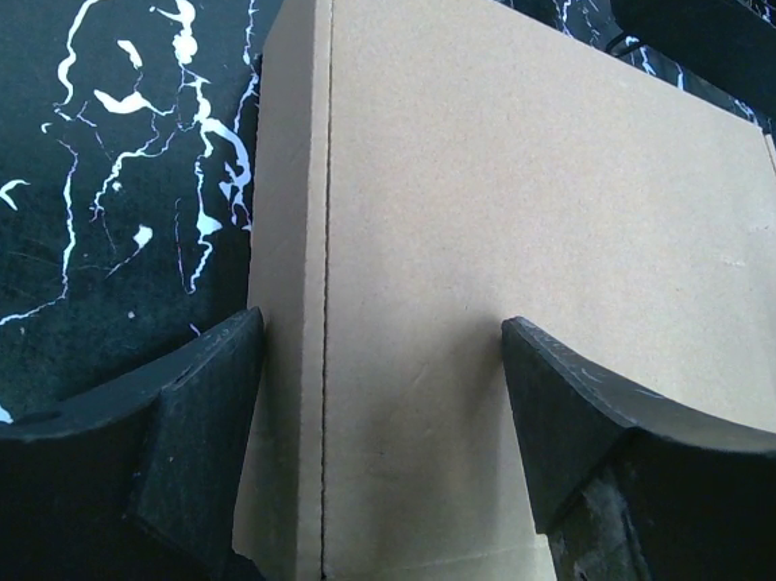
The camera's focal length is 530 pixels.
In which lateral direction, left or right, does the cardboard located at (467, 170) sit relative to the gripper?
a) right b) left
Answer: a
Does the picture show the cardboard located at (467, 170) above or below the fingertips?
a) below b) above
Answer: b
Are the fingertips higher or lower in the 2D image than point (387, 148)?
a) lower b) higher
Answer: a
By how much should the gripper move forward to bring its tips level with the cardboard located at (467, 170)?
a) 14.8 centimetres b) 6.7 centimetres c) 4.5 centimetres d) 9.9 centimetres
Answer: c
